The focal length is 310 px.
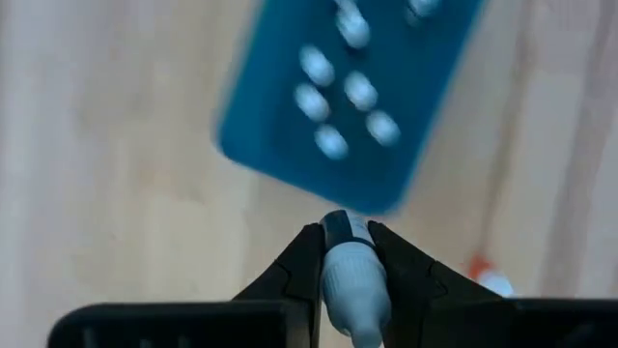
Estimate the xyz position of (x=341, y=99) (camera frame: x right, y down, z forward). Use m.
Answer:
(0.024, -0.062, 0.250)

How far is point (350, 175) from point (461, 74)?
113 millimetres

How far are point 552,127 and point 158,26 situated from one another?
0.34 m

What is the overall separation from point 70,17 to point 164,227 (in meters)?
0.22

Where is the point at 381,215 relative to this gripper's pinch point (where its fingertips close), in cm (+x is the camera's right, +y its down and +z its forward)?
(4.7, 1.2, 14.5)

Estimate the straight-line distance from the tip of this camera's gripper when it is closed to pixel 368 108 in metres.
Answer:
0.16

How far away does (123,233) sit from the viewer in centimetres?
32.0

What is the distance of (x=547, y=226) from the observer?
0.798 feet

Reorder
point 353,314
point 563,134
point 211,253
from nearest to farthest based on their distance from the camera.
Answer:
point 353,314 → point 563,134 → point 211,253

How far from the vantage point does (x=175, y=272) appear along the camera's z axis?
313 millimetres

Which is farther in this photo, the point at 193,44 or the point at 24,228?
the point at 24,228

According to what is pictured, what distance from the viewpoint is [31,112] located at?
0.32 m

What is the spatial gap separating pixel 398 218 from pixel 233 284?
169 millimetres

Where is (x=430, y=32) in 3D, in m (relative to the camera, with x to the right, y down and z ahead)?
(0.090, -0.110, 0.236)

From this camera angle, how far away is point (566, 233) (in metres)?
0.24

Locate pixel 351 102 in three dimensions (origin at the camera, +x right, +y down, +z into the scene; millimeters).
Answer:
(31, -59, 249)

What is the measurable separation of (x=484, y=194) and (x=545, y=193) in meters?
0.05

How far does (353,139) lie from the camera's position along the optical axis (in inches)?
9.89

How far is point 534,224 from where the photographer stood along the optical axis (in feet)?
0.80

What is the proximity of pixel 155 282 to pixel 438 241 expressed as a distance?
0.28 metres

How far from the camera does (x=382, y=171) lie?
25.0cm

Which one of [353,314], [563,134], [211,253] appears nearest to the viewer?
[353,314]

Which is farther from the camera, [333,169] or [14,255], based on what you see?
[14,255]

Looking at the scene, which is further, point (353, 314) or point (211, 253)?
point (211, 253)

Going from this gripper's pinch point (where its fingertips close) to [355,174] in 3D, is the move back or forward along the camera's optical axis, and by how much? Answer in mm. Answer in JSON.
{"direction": "forward", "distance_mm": 144}

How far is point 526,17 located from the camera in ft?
0.74

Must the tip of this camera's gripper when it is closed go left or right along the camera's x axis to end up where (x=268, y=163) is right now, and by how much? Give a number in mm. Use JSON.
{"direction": "left", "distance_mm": 47}
